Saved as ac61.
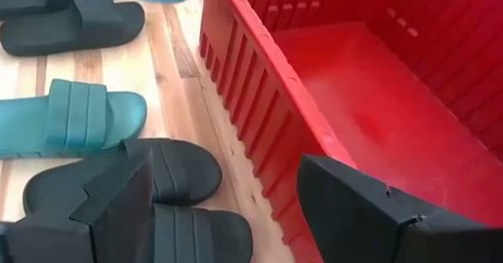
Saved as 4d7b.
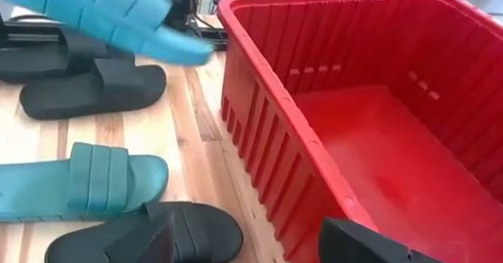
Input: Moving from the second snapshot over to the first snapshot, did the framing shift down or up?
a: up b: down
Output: b
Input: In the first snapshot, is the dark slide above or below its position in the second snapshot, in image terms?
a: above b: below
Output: a
